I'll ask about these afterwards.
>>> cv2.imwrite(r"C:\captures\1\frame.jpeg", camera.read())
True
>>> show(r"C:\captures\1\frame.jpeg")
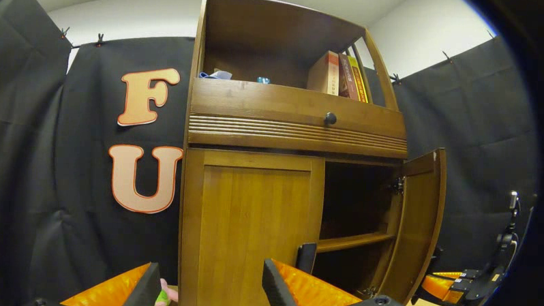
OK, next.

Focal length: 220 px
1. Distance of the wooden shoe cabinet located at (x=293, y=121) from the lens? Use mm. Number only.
423
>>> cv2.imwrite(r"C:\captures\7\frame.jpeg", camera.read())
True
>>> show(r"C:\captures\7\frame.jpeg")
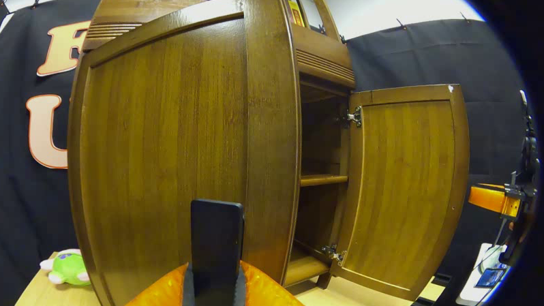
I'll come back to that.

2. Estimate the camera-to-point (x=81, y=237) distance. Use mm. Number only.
194
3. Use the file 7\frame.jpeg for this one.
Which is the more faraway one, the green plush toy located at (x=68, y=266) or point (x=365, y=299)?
point (x=365, y=299)
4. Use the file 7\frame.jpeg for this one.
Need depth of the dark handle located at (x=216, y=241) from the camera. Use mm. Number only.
100
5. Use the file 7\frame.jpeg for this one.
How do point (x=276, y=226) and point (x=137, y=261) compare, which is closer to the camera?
point (x=276, y=226)
